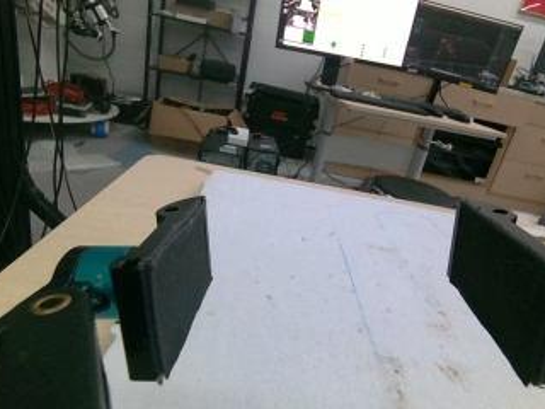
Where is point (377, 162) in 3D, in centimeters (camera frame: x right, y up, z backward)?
(77.4, 30.8, -268.3)

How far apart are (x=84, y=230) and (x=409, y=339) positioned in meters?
0.26

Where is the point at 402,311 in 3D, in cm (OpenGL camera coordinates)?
(9.0, -7.4, -25.0)

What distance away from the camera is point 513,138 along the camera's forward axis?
2.63m

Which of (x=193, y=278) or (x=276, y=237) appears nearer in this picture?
(x=193, y=278)

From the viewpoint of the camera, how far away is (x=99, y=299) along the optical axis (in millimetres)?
75

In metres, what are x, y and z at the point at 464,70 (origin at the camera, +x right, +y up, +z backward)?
(0.977, 0.682, -1.817)

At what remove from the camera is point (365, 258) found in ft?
1.02

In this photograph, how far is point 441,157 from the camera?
2777 millimetres

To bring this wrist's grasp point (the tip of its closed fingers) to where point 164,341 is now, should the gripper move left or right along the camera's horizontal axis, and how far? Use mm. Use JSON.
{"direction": "left", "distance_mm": 38}

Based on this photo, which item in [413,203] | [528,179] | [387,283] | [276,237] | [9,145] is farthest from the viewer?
[528,179]

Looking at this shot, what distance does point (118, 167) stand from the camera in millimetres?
2197

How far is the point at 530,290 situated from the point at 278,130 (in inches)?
104.88

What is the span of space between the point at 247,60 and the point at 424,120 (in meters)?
1.99

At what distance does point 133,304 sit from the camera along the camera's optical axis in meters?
0.07

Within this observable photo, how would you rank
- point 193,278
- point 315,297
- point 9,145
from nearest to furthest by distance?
point 193,278 < point 315,297 < point 9,145

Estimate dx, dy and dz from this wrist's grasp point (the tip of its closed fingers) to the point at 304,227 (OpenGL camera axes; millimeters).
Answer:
(14, -14, -234)

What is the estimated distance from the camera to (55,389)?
0.05 metres

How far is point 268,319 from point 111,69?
3.35 meters

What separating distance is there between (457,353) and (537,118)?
3.05m

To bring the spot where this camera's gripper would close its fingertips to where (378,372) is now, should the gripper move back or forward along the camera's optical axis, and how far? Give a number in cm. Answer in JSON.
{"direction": "forward", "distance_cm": 8.5}

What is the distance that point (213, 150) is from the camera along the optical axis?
5.152 ft

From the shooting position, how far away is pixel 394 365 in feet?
0.67

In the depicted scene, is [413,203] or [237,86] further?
[237,86]

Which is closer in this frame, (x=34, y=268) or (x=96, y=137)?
(x=34, y=268)

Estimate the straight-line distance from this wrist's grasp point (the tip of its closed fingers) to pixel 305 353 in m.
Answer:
0.12

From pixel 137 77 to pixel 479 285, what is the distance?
341.9 cm
